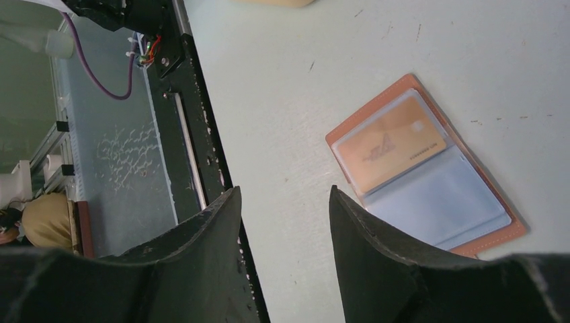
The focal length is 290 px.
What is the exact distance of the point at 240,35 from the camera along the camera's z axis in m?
0.397

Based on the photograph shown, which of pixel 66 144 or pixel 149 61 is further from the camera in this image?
pixel 66 144

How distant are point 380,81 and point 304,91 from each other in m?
0.088

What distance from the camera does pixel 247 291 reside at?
37.5 centimetres

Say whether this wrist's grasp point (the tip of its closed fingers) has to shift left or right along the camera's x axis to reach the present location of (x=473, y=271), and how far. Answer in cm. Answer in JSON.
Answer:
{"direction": "right", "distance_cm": 2.8}

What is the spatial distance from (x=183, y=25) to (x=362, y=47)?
322mm

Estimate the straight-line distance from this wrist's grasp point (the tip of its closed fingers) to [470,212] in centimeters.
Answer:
16.7

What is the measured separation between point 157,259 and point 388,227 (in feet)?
0.231

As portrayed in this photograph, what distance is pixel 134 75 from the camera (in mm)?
555

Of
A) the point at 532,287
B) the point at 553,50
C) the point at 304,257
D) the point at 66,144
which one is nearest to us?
the point at 532,287

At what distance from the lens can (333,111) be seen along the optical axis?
0.312 metres

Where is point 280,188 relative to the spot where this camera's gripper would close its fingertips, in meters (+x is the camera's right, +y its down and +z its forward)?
(-0.007, 0.015, 0.201)

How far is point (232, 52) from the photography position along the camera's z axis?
40.4 cm

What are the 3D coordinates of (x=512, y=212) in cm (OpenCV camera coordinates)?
(17.1, 3.8, 21.7)

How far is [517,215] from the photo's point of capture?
21.8 centimetres

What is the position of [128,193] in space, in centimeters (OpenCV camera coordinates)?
(-30.7, 6.1, 55.7)

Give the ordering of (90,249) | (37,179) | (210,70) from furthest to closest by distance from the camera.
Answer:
(37,179)
(90,249)
(210,70)

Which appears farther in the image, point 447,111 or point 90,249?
point 90,249

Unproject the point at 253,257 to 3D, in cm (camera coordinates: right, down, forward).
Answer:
(-4.5, 12.3, 37.4)

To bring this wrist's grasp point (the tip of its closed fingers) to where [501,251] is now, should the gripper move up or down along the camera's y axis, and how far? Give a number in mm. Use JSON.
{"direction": "down", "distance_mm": 53}

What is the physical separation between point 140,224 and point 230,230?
18.98 inches

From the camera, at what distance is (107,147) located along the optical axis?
0.614 metres

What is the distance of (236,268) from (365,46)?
12.37 inches

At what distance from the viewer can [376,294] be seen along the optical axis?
0.074 m

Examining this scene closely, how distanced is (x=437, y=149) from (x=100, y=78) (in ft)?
2.305

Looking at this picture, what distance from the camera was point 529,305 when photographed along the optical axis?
0.106 ft

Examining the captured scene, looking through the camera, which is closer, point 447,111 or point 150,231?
point 447,111
